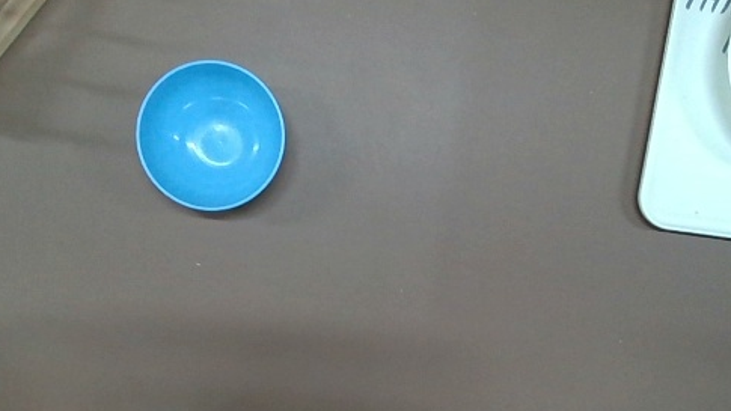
> From this photo, how wide is the blue bowl, in centimeters? Say it as you would aloud.
Thirteen centimetres.
> How much distance lies between the blue bowl near <208, 122> and the tray near <715, 182>, point to point, in centimeters? Say it as you would aloud.
Fifty-one centimetres.
